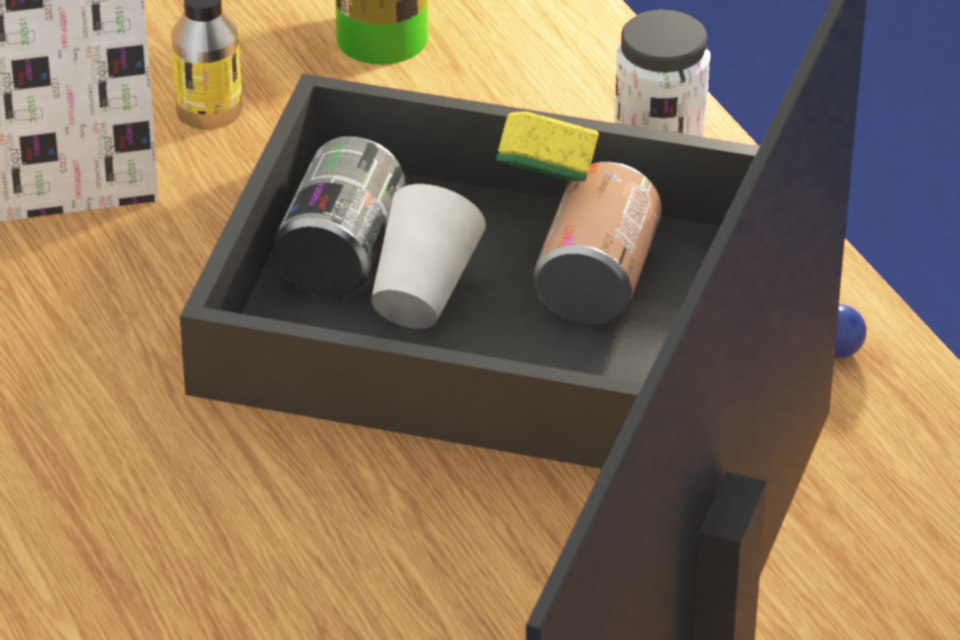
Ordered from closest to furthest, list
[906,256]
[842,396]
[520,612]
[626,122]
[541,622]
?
[541,622] → [520,612] → [842,396] → [626,122] → [906,256]

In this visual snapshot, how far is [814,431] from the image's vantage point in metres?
2.320

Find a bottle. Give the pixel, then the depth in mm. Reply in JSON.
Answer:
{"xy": [206, 66], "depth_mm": 2710}

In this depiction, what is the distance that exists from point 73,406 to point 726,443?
644 millimetres

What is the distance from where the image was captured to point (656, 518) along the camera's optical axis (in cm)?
187.8

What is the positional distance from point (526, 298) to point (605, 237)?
9.3cm

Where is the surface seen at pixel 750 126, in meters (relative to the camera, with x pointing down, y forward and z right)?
(-0.225, 4.036, 0.315)

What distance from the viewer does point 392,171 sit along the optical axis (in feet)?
8.563

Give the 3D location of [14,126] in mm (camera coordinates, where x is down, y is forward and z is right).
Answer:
(-145, 2605, -349)

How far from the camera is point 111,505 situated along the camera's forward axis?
2.419 m

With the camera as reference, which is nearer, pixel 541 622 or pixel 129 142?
pixel 541 622

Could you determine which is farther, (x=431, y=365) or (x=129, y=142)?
(x=129, y=142)

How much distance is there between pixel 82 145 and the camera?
262.9 centimetres

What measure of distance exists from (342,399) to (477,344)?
0.129 meters

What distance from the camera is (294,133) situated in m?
2.636

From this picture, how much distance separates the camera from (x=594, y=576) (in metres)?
1.759

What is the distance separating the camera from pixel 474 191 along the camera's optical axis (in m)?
2.685

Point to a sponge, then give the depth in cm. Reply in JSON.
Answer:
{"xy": [547, 146], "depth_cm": 253.1}

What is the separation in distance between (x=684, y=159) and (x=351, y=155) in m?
0.252
